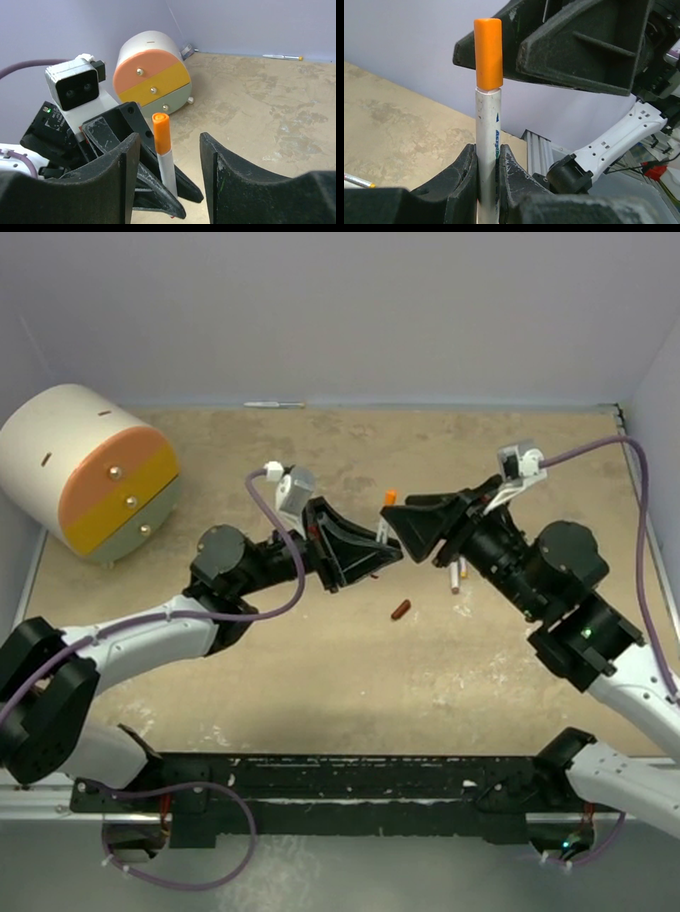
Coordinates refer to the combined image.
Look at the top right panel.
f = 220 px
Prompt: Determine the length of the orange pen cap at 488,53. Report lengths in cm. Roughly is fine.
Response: About 3 centimeters.

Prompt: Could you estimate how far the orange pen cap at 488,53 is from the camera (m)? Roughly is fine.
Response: 0.10 meters or so.

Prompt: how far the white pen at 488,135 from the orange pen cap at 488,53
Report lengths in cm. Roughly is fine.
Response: About 4 centimeters.

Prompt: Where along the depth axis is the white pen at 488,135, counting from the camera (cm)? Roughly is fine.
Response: About 11 centimeters from the camera.

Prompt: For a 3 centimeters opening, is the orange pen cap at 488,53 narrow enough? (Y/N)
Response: Y

